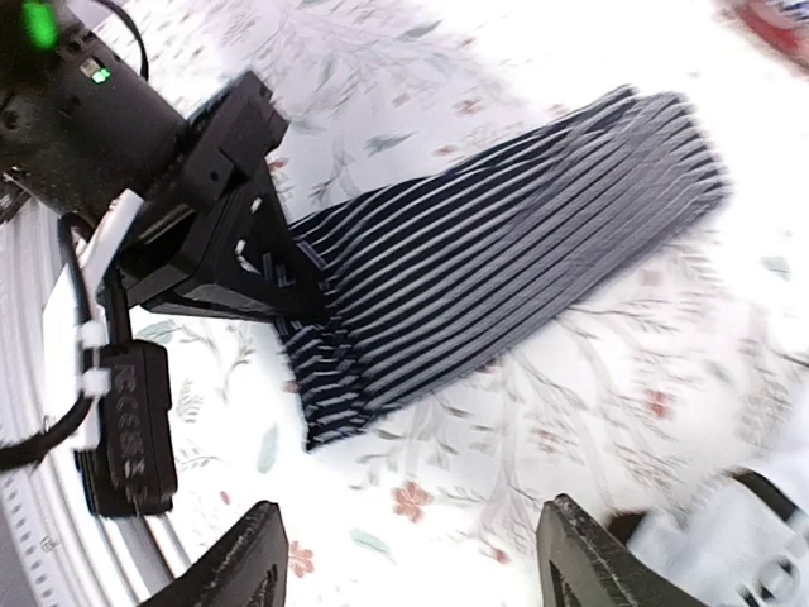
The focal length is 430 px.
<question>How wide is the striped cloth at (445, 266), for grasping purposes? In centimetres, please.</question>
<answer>roughly 9.1 centimetres</answer>
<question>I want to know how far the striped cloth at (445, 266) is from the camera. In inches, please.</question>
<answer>Somewhere near 7.9 inches.</answer>
